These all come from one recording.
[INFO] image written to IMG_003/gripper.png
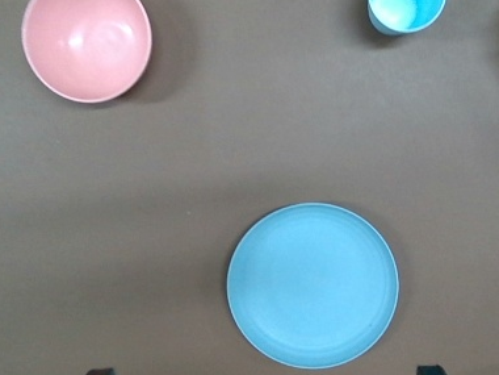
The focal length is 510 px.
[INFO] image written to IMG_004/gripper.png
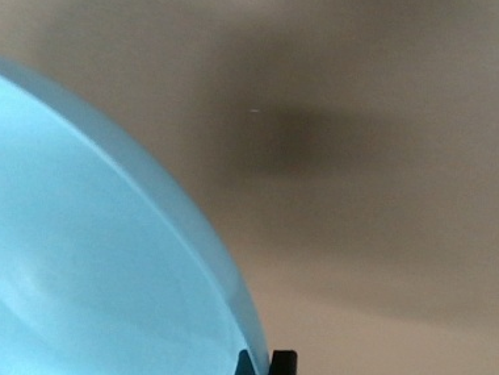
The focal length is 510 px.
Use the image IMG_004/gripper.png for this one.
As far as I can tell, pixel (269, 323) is 37.5 cm from the camera.
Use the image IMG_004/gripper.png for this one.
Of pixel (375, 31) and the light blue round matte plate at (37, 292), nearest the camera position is the light blue round matte plate at (37, 292).
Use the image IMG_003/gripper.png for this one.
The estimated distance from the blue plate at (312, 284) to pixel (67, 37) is 39.9 cm.
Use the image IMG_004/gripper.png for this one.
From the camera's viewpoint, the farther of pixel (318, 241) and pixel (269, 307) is pixel (269, 307).
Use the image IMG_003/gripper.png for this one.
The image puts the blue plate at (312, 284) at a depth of 60.8 cm.
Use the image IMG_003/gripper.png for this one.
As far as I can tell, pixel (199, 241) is 62.1 cm from the camera.
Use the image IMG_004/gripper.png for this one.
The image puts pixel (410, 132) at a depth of 25.6 cm.
